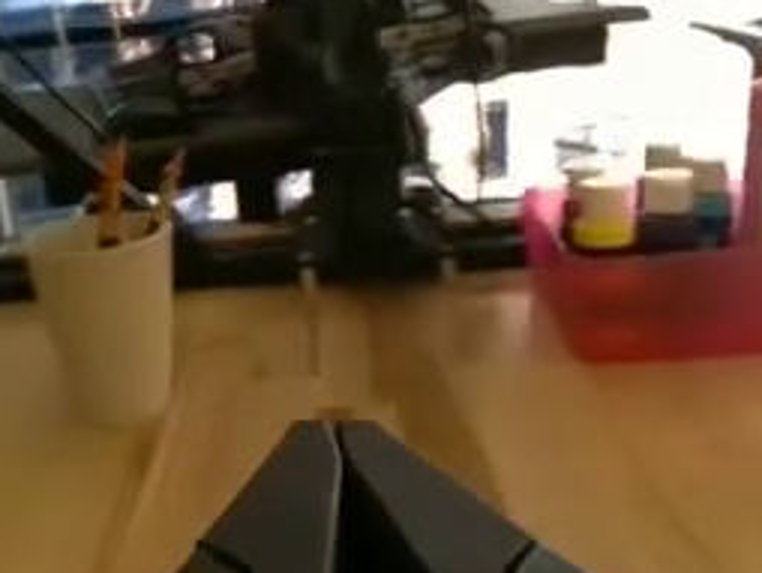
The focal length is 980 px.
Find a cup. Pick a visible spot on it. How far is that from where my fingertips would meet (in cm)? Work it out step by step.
Where the fingertips would meet: pixel (352, 455), depth ≈ 10.9 cm
Cup: pixel (109, 313), depth ≈ 52.8 cm
Forward = object depth − fingertip depth = 52.8 − 10.9 = 41.9 cm
Right of the fingertips ≈ -9.1 cm
Down from the fingertips ≈ -0.5 cm
Total distance = √(forward² + right² + down²) = √(41.9² + (-9.1)² + (-0.5)²) = 42.9 cm
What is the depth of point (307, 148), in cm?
74.9
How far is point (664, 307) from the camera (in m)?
0.556
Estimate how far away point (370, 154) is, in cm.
73.7
